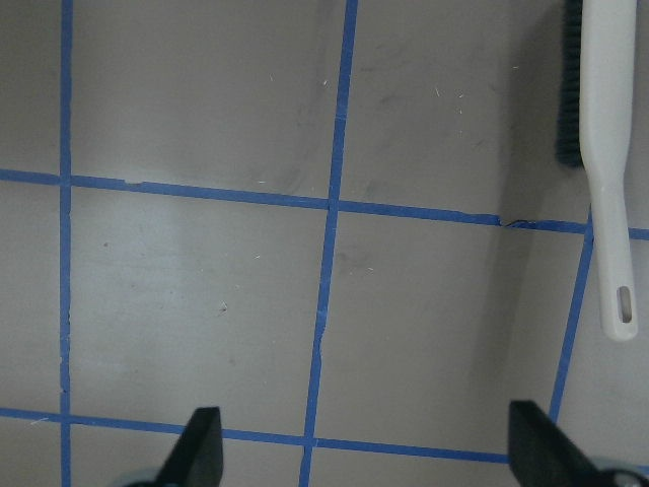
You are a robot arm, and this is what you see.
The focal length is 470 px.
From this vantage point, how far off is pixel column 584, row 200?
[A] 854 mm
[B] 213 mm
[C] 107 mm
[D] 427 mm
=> [D]
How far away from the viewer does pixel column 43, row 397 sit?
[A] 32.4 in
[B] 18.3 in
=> [B]
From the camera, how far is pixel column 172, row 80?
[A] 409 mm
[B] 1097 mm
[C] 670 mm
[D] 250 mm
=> [A]
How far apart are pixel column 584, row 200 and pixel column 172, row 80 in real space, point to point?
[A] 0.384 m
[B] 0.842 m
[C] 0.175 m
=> [A]
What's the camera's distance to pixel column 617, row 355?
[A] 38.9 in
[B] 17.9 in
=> [B]
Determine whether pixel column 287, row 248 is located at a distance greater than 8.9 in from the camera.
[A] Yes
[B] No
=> [A]
